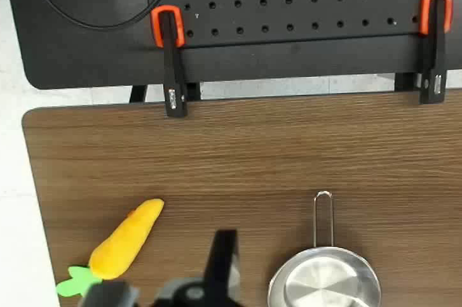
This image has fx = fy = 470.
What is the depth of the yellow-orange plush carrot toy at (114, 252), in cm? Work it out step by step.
Real size ≈ 4.0 cm
Endpoints: (104, 240), (128, 268)
Apparent size = sqrt((128 - 104)^2 + (268 - 240)^2) = 37 px
Depth = focal length * real size / apparent size = 470 * 4.0 / 37 = 50.8 cm
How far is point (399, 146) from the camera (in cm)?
52.9
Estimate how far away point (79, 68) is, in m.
0.489
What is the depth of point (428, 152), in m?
0.533
